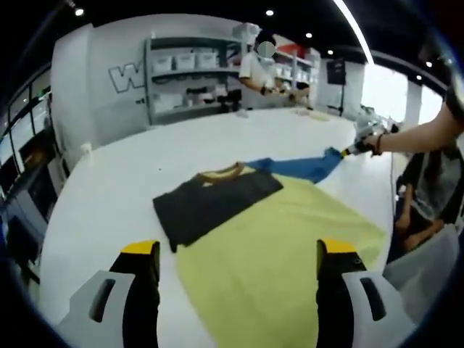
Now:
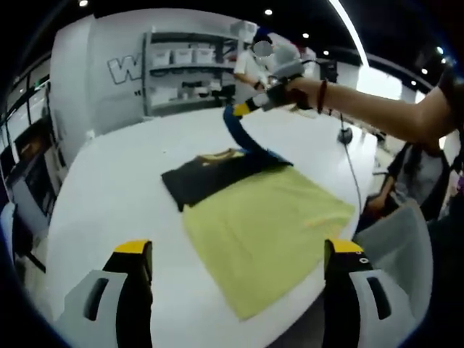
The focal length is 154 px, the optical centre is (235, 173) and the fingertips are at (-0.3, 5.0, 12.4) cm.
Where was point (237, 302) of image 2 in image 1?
out of view
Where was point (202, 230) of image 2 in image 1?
[200, 280]
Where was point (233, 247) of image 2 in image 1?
[237, 296]
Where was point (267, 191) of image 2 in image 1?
[284, 220]
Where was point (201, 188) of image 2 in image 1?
[200, 219]
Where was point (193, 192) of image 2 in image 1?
[190, 225]
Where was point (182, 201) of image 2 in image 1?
[175, 239]
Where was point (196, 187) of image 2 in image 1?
[193, 218]
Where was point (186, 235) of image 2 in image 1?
[179, 283]
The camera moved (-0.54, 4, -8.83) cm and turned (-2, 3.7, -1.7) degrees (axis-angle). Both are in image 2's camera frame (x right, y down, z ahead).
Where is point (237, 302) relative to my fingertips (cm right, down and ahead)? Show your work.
Same point in image 1: out of view, so can't triangulate
Depth ≈ 16.6 cm
Right of the camera ≈ 0.4 cm
Down from the camera ≈ 18.8 cm
Offset = (right, down, depth) - fingertips = (0.4, 18.8, 16.6) - (-0.3, 5.0, 12.4) = (0.7, 13.8, 4.2) cm
Is that point where the fingertips would close? no
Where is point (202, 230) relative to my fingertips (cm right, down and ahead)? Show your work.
Same point in image 1: (200, 280)
Lens distortion: too large to triangulate
Depth ≈ 27.1 cm
Right of the camera ≈ -6.1 cm
Down from the camera ≈ 10.8 cm
Offset = (right, down, depth) - fingertips = (-6.1, 10.8, 27.1) - (-0.3, 5.0, 12.4) = (-5.8, 5.8, 14.7) cm
Is that point where the fingertips would close? no
